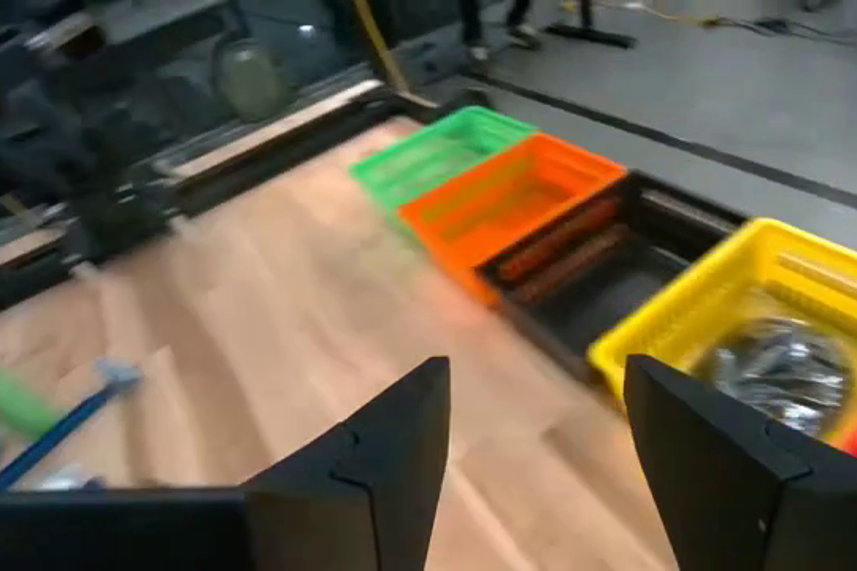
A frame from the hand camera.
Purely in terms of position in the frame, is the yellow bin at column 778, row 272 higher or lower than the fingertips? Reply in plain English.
In the frame, the yellow bin at column 778, row 272 appears higher than the fingertips.
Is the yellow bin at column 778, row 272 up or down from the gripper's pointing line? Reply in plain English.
Move the gripper down.
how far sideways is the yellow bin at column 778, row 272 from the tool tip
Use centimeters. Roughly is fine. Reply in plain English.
Roughly 17 cm to the right.
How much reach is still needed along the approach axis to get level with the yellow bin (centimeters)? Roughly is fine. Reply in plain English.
Approx. 21 cm.
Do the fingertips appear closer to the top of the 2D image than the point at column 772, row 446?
Yes.
